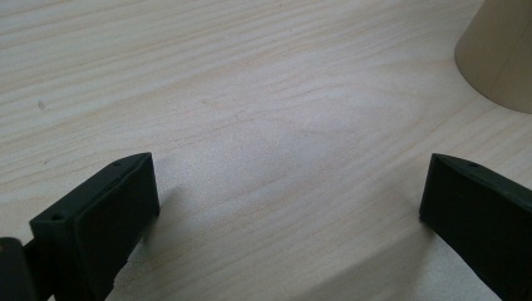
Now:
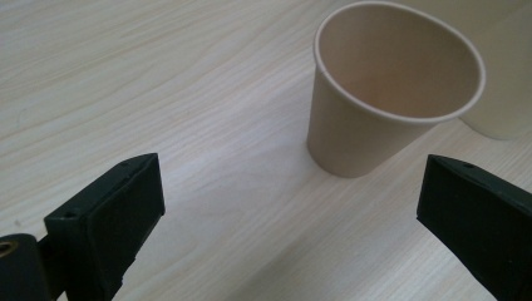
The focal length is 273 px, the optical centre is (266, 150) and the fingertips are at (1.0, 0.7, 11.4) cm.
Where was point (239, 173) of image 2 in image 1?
[353, 84]
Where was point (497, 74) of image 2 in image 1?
out of view
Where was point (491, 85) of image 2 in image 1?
out of view
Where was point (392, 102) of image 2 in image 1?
out of view
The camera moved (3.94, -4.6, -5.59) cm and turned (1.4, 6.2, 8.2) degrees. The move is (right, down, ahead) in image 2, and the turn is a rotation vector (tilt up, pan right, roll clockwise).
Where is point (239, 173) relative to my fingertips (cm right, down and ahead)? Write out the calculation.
Match in image 1: (353, 84)
Lens distortion: small
With the camera's turn undone = (353, 84) rotated by (-1.4, -6.2, -8.2) degrees = (312, 83)
Shift in y = 83 − 173 = -90 px
Pixels from centre = 83 − 150 = -67 px
Depth = (focal length × move down − pixels from centre × move ahead) ÷ shift = (273 × (-4.6) − (-67) × (-5.59)) ÷ (-90) = (-1255.8 − 374.53) ÷ (-90) = -1630.33 ÷ (-90) = 18.1 cm
Right of the camera = (x − centre x) × depth ÷ focal length = (239 − 266) × 18.1 ÷ 273 = -1.8 cm
Down from the camera = (y − centre y) × depth ÷ focal length = (173 − 150) × 18.1 ÷ 273 = 1.5 cm
Offset = (right, down, depth) − fingertips = (-1.8, 1.5, 18.1) − (1.0, 0.7, 11.4) = (-2.8, 0.8, 6.7) cm
Between the fingers? no
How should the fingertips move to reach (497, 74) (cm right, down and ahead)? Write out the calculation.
Match in image 1: out of view, so can't triangulate
Estimated depth ≈ 17.0 cm
Right of the camera ≈ 14.6 cm
Down from the camera ≈ -4.8 cm
Offset = (right, down, depth) − fingertips = (14.6, -4.8, 17.0) − (1.0, 0.7, 11.4) = (13.6, -5.5, 5.6) cm
Between the fingers? no
